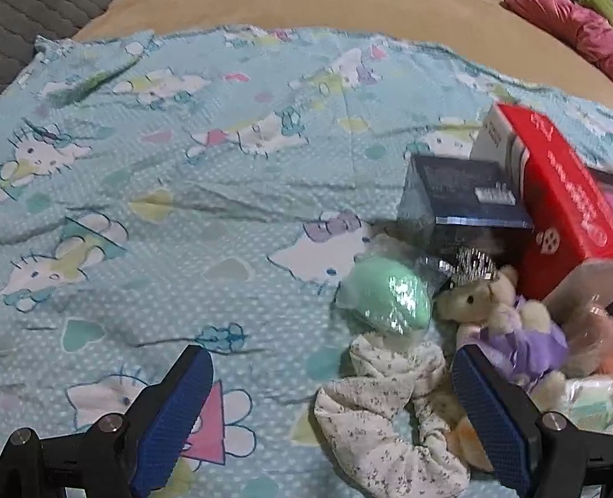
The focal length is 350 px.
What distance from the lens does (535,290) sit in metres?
0.19

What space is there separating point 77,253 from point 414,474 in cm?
27.3

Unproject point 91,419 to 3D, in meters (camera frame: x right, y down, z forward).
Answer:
(-0.129, 0.099, 0.161)

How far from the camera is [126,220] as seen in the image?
251 mm

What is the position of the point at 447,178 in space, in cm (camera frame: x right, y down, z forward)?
(9.3, -4.7, 21.8)

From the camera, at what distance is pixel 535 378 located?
0.15 metres

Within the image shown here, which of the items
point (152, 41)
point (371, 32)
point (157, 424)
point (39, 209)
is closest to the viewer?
point (157, 424)

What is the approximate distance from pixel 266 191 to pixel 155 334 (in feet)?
0.46

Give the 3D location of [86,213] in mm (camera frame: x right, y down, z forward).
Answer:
(-180, -29, 246)

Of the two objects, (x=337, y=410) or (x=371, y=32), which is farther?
(x=371, y=32)

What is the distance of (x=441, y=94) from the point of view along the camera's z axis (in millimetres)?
399

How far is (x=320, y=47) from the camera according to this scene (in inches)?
17.26

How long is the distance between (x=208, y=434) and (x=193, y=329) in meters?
0.06

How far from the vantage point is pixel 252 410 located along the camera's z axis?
0.576 ft

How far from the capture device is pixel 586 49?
642 millimetres

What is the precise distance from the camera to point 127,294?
0.20 meters

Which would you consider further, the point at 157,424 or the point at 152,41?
the point at 152,41

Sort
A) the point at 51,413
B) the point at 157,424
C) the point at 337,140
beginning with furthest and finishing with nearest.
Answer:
the point at 337,140 → the point at 51,413 → the point at 157,424

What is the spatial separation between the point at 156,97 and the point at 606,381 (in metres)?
0.49

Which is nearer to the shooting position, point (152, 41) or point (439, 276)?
point (439, 276)

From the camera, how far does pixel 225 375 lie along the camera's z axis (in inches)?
7.28

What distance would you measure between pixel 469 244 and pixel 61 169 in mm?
351

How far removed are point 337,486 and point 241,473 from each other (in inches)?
2.00
